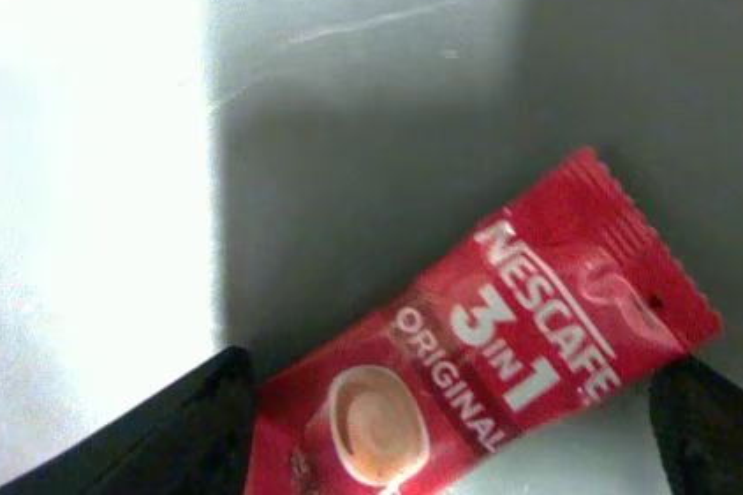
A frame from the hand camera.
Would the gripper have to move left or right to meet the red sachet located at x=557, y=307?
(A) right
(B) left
A
